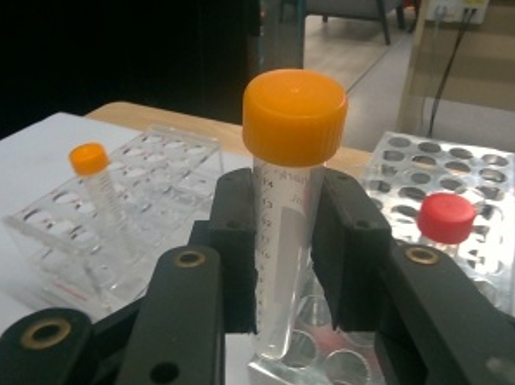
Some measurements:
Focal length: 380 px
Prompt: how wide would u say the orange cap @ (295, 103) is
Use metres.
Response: 0.018 m or so.

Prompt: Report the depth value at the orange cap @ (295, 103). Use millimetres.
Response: That's 65 mm.

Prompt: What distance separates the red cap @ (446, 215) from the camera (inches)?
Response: It's roughly 5.7 in from the lens.

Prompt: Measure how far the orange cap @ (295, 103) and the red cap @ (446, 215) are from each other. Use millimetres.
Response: It's about 106 mm.

